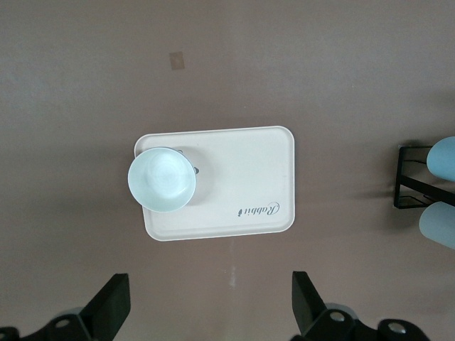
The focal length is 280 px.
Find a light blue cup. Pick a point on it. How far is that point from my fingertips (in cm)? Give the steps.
Where the fingertips would meet: pixel (212, 277), depth: about 16.4 cm
Light blue cup: pixel (161, 175), depth: about 52.3 cm
Forward = object depth - fingertip depth = 52.3 - 16.4 = 35.9 cm
Right of the fingertips: about -11.9 cm
Down from the fingertips: about -5.8 cm
Straight-line distance = sqrt(forward^2 + right^2 + down^2) = sqrt(35.9^2 + (-11.9)^2 + (-5.8)^2) = 38.3 cm
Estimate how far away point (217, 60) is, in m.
0.497
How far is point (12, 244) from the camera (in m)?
0.560
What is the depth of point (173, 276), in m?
0.596
